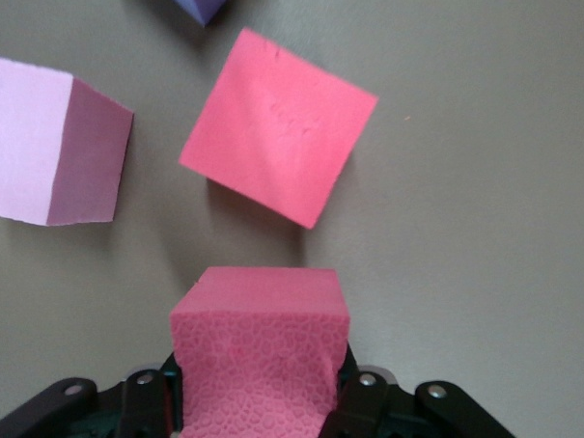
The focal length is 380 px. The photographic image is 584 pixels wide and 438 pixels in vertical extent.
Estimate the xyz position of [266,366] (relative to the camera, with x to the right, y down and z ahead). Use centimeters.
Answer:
(-0.8, 4.8, 12.2)

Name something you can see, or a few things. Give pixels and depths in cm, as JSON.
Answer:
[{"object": "red block", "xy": [257, 349], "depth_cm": 12.1}, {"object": "light pink block", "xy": [46, 142], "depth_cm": 14.6}]

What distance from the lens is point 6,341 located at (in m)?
0.21

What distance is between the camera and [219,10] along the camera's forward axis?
20.2 cm

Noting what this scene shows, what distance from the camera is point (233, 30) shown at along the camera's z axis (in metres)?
0.20

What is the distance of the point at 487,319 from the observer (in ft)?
0.72

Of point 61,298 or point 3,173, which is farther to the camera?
point 61,298

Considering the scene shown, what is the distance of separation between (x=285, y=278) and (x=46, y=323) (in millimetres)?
154

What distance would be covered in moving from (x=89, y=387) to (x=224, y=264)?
109mm

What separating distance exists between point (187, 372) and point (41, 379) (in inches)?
6.00

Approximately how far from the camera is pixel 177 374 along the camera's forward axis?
4.85 inches

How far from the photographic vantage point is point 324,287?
5.83 inches

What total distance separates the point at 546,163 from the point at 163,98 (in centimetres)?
22.0

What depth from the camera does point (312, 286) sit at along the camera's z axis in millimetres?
149

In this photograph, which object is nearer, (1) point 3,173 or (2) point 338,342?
(2) point 338,342

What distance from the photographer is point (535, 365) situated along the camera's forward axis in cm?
22.4

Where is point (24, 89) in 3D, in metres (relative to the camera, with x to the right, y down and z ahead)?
(-0.105, -0.051, 0.145)

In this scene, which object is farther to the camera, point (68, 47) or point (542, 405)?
point (542, 405)
